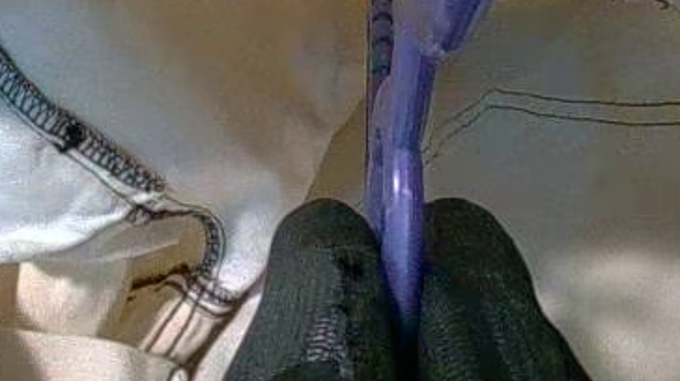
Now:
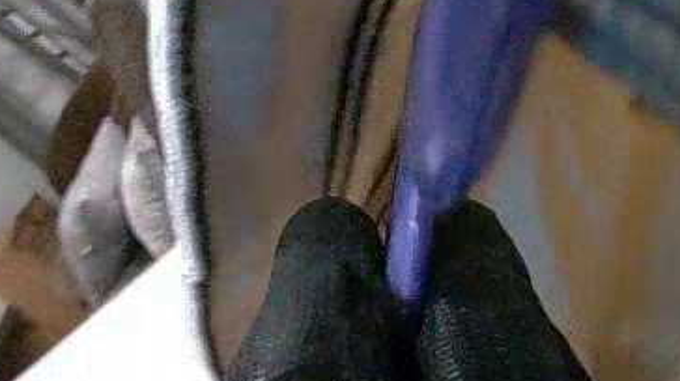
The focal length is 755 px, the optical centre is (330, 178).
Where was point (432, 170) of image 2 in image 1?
moved
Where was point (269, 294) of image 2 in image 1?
on the gripper
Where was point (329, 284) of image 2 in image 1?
on the gripper
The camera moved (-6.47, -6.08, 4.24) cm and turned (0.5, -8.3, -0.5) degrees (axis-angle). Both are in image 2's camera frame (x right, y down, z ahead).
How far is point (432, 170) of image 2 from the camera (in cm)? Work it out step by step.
Same point in image 1: it moved, so can't triangulate
Depth: about 7.1 cm
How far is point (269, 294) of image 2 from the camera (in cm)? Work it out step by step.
Same point in image 1: it moves with the camera, so can't triangulate
Depth: about 7.4 cm
